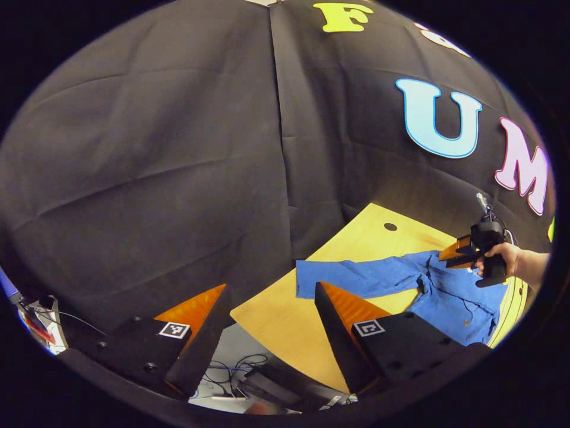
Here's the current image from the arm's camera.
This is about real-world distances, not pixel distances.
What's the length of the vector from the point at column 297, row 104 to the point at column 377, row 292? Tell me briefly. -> roughly 785 mm
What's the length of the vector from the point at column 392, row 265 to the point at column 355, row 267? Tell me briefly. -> roughly 111 mm
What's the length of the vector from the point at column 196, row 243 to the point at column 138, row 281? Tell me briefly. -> roughly 274 mm
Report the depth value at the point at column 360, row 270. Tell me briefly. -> 457 mm.
